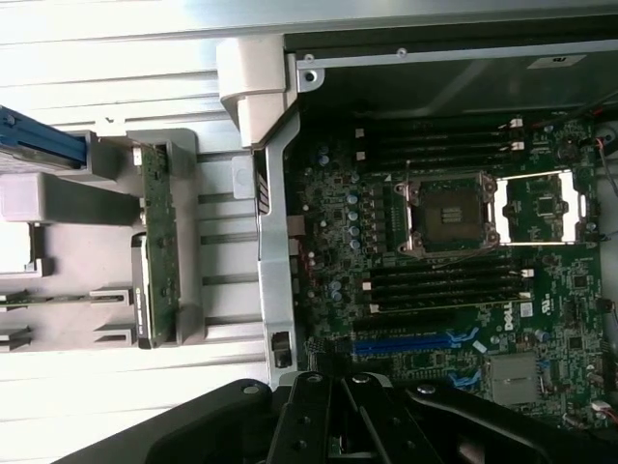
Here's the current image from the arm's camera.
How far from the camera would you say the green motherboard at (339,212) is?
I'd estimate 35.1 centimeters.

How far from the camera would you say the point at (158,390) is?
I'd estimate 37.3 centimeters.

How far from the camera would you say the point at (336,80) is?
I'd estimate 22.6 centimeters.

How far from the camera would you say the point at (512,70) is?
I'd estimate 25.4 centimeters.

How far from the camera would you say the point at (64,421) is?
I'd estimate 37.3 centimeters.

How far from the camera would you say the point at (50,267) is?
I'd estimate 36.2 centimeters.

